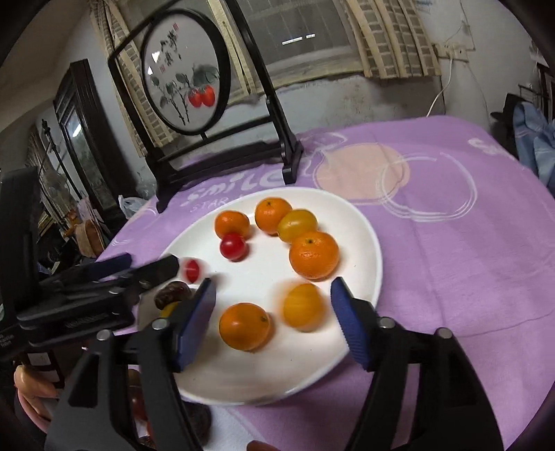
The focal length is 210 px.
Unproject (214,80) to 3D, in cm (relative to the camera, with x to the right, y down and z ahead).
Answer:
(-10.4, -25.1, 29.3)

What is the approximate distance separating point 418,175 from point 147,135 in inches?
22.93

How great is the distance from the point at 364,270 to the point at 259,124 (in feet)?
1.07

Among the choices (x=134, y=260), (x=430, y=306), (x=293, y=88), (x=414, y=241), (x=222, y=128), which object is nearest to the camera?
(x=430, y=306)

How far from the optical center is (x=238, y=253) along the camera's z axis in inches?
9.05

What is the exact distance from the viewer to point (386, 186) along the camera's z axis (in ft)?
0.82

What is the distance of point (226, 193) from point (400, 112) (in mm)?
884

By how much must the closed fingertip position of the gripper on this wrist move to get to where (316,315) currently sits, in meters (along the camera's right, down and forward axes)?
(0.028, 0.026, 0.010)

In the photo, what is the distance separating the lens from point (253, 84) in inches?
32.56

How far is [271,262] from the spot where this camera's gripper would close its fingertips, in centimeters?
9.5

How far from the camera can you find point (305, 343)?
143mm

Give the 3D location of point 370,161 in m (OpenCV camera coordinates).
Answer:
(0.150, -0.102, 0.298)

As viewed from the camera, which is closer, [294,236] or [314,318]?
[314,318]

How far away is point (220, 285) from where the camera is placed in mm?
220

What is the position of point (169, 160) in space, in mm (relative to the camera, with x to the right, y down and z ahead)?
(-262, -166, 466)

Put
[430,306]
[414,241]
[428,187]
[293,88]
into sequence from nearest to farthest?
[430,306], [414,241], [428,187], [293,88]

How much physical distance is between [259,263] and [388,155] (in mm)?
255

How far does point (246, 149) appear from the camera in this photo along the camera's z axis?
1.369 feet

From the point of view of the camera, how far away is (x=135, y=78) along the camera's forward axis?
2.490ft

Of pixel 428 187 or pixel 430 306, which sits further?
pixel 428 187

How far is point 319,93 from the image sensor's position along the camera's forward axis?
0.81m

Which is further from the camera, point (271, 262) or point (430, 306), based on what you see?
point (271, 262)

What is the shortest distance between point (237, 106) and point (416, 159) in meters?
0.93

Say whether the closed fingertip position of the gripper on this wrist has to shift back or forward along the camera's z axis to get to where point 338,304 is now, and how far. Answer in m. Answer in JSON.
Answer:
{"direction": "back", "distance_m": 0.024}

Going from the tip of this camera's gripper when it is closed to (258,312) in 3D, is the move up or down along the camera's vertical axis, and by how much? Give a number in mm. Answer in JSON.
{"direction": "down", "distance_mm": 25}

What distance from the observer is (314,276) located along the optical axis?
17.6 cm

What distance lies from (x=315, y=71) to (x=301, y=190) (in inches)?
32.56
